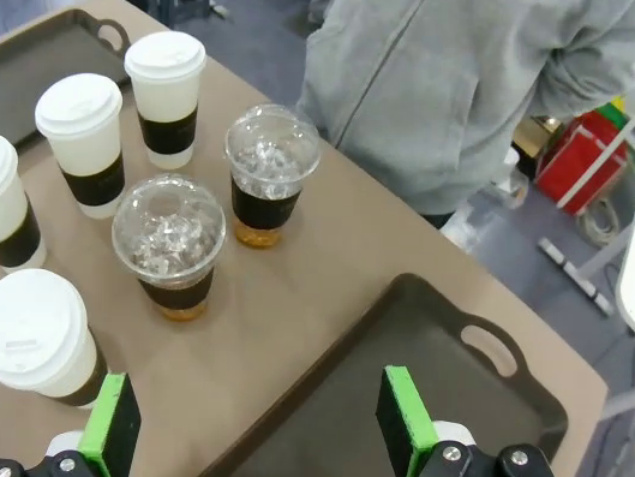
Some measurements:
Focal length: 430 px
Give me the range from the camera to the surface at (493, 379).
472 mm.
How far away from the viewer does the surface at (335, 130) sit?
639 mm.
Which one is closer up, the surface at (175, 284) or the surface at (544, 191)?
The surface at (175, 284).
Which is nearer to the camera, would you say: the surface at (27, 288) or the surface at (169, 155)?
The surface at (27, 288).
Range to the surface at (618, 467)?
1383 mm.
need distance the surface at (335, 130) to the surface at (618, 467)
1900 mm.
